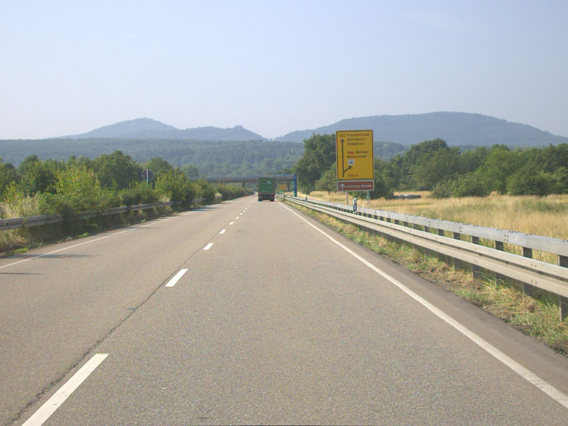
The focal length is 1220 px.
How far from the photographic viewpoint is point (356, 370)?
33.7 feet

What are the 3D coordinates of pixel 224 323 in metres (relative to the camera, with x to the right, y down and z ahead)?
(-0.68, 1.26, 14.03)

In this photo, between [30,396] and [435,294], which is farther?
[435,294]

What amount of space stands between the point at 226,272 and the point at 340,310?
662 centimetres

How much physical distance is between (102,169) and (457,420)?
41.5 metres

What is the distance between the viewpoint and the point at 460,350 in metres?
11.6

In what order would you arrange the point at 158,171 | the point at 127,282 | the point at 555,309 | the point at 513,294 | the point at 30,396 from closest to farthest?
1. the point at 30,396
2. the point at 555,309
3. the point at 513,294
4. the point at 127,282
5. the point at 158,171

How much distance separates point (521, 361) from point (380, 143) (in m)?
67.6

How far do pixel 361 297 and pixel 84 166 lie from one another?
113ft

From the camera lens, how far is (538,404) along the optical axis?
342 inches

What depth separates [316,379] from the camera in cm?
986

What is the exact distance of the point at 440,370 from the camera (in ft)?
33.9

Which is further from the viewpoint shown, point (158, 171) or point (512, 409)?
point (158, 171)

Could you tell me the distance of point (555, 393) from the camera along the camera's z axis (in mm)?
9128

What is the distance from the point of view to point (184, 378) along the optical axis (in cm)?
990

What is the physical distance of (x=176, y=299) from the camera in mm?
16813

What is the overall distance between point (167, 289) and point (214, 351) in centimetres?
674

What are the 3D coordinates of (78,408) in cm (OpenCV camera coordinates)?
(-144, 136, 851)

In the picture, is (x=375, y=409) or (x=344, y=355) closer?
(x=375, y=409)

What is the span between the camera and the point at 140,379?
32.1ft

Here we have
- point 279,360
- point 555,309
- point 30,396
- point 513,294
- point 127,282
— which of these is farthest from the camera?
point 127,282

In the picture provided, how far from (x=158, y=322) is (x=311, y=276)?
732cm

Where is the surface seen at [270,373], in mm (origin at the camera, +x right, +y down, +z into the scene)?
(-114, 1331, 10168)
